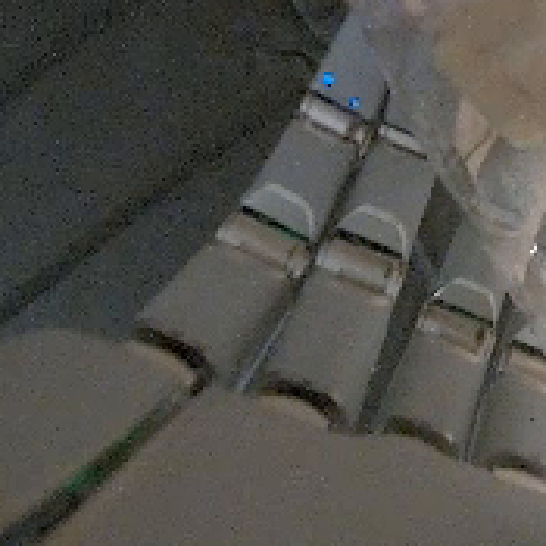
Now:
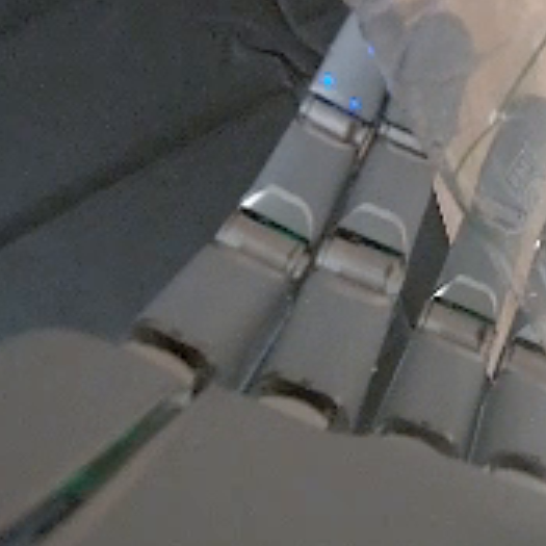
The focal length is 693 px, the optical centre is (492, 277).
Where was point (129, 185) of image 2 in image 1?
[174, 199]
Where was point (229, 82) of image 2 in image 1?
[255, 87]
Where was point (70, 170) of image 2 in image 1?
[118, 191]
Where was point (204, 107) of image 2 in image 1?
[235, 115]
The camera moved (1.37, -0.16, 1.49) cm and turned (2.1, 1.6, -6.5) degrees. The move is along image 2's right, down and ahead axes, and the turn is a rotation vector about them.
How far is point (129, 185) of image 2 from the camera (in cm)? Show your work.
In image 1: (174, 199)
Lens distortion: small, but non-square pixels can throw off triangulation
Depth by eye ≈ 45.0 cm
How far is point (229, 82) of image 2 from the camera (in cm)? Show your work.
In image 1: (255, 87)
Lens distortion: small, but non-square pixels can throw off triangulation
Depth by eye ≈ 47.1 cm
